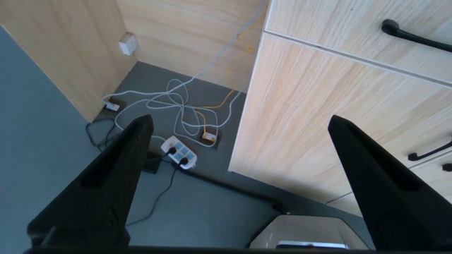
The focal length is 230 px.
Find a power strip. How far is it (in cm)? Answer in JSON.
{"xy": [184, 152], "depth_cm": 101.2}
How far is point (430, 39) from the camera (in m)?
0.332
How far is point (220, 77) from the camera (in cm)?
115.7
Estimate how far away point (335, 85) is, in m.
0.447
